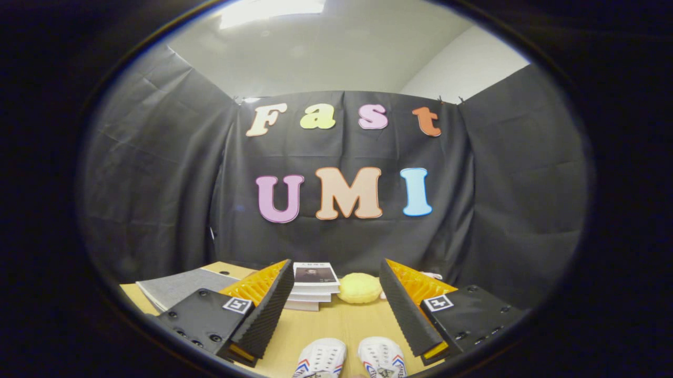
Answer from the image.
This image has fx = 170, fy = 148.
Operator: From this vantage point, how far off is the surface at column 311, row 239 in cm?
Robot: 90.4 centimeters
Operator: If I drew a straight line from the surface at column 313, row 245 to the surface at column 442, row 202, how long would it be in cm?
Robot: 78.5 centimeters
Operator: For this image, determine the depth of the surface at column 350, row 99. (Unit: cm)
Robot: 102.8 centimeters
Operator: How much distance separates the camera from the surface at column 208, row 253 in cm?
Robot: 81.4 centimeters
